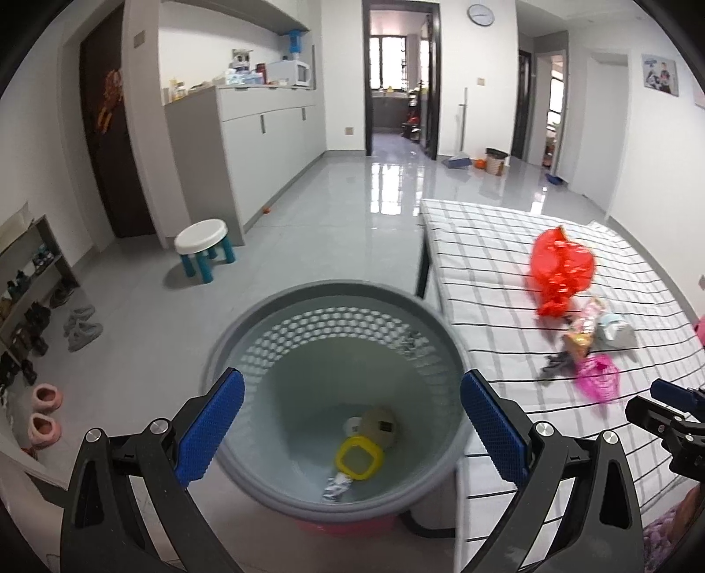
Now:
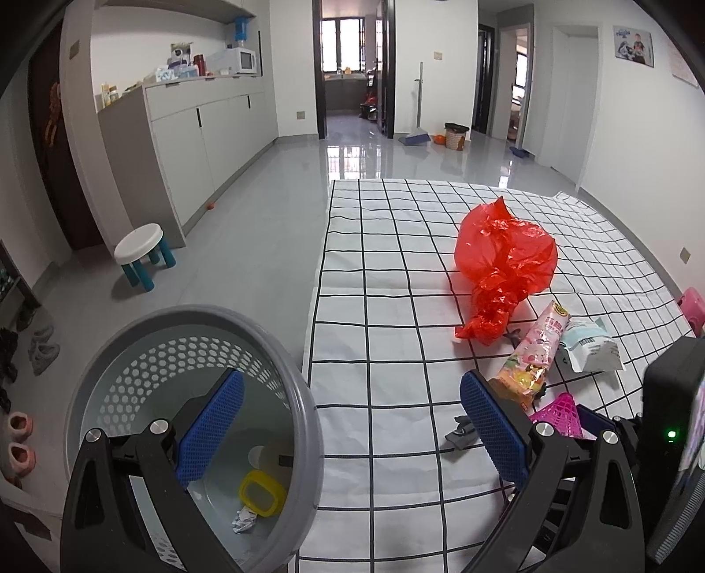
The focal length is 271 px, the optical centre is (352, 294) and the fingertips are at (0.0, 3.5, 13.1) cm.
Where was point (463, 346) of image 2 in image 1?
[540, 321]
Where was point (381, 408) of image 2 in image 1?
[500, 353]
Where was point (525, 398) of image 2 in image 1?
[582, 348]
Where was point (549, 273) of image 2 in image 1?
[590, 278]
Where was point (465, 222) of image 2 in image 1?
[537, 241]
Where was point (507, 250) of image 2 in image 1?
[564, 261]
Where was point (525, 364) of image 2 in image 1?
[579, 331]
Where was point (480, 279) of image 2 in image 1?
[548, 278]
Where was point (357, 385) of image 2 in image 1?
[484, 338]
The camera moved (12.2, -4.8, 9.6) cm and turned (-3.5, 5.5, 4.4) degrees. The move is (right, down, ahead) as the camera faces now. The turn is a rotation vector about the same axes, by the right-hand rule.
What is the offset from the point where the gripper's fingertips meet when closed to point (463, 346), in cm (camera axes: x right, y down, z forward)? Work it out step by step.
Same point in image 1: (540, 321)
Lens distortion: noticeable, but triangulation still works here
With the camera's turn undone = (540, 321) rotated by (3.5, -5.5, -4.4) degrees = (504, 291)
Disparity in y = 291 - 346 = -55 px
Pixels from centre = 291 - 294 = -3 px
Depth = (focal length * move down - pixels from centre * move ahead) / disparity = (271 * (-4.8) - (-3) * 9.6) / (-55) = (-1300.8 - (-28.8)) / (-55) = -1272 / (-55) = 23.1 cm
Right of the camera ~ 10.2 cm
Down from the camera ~ 4.8 cm
From the fingertips = (right, down, depth) - fingertips = (10.2, 4.8, 23.1) - (0.0, 3.5, 13.1) = (10.2, 1.3, 10.0) cm
Between the fingers? no
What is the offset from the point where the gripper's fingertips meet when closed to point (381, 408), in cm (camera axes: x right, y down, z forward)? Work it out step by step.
Same point in image 1: (500, 353)
Lens distortion: too large to triangulate
Depth ~ 18.8 cm
Right of the camera ~ 2.1 cm
Down from the camera ~ 8.4 cm
From the fingertips = (right, down, depth) - fingertips = (2.1, 8.4, 18.8) - (0.0, 3.5, 13.1) = (2.1, 4.9, 5.7) cm
Between the fingers? no
